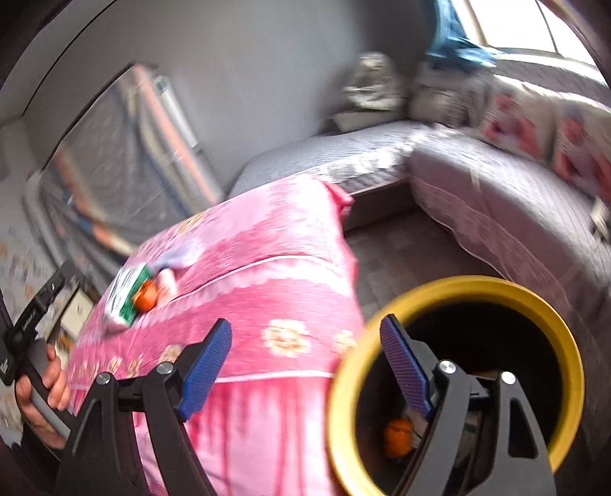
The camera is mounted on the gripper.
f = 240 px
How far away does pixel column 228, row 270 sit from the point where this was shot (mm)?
364 mm, roughly.

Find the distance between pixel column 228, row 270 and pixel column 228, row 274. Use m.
Somewhere around 0.009 m.

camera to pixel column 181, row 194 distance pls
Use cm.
It's 141.0 cm away.

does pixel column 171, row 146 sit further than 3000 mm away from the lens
no

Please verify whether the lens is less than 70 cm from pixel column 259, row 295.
yes

